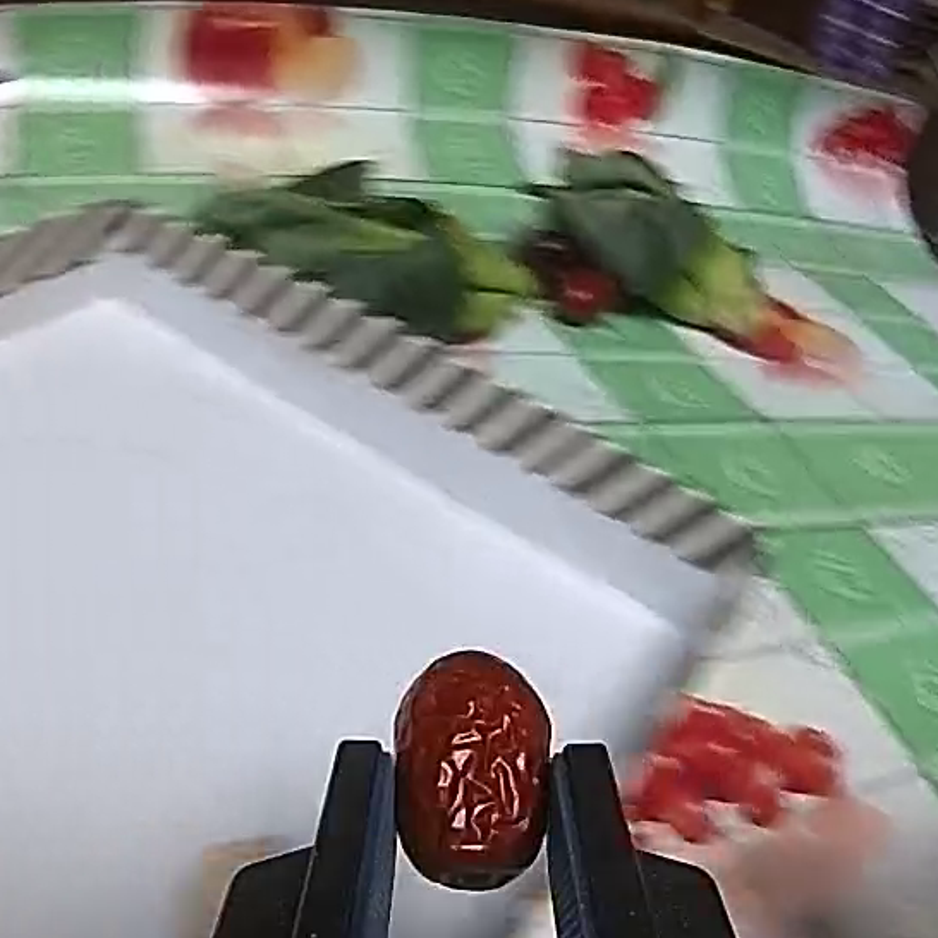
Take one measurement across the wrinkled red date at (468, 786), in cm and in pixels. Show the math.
Physical size ≈ 2.9 cm
Opposite edges: (461, 890), (478, 652)
Size in the image = √((478 − 461)² + (890 − 652)²) = 239 px
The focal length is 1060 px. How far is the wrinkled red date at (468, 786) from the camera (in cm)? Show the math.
Depth = focal length × physical size ÷ size in the image = 1060 × 2.9 ÷ 239 = 12.9 cm
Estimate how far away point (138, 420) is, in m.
0.287
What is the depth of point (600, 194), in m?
0.417
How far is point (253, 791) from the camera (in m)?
0.203
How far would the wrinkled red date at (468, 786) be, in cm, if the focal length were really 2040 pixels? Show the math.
Depth = focal length × physical size ÷ size in the image = 2040 × 2.9 ÷ 239 = 24.8 cm
